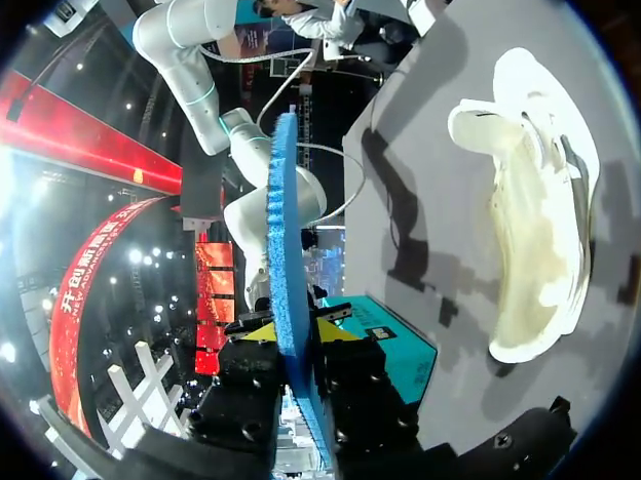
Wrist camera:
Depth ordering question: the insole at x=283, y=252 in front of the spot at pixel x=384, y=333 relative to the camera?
Yes

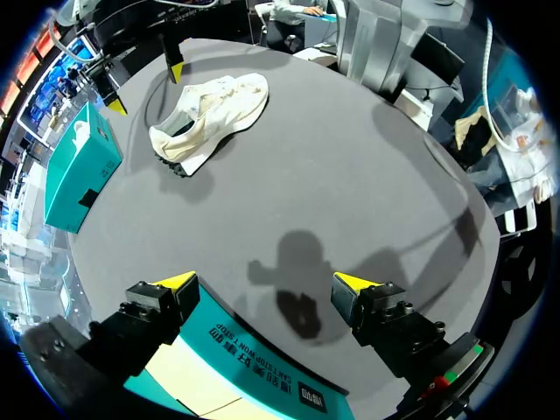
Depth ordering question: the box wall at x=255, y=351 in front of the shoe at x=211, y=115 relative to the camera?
Yes

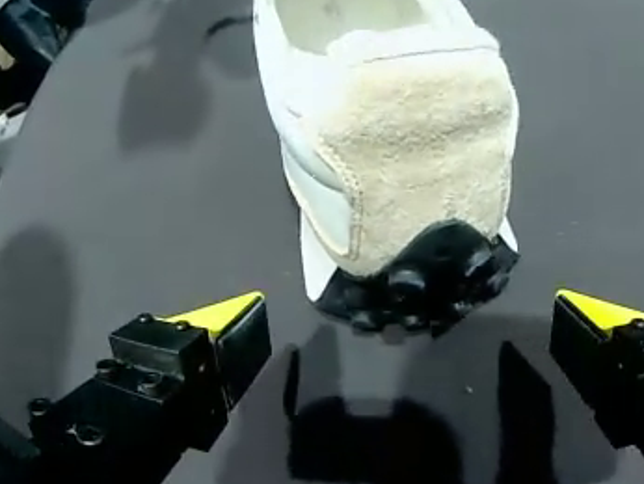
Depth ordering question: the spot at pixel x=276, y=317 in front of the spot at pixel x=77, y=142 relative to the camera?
Yes

